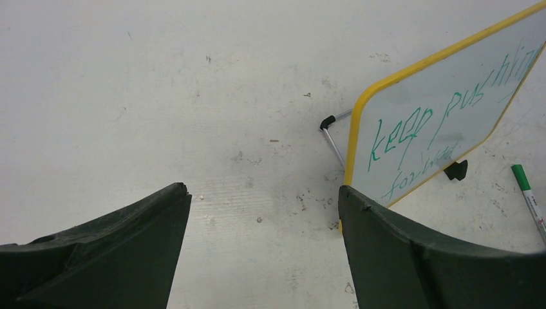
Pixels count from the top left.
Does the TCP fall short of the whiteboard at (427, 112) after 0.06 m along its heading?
yes
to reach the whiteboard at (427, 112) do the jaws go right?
yes
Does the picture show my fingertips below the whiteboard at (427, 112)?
yes
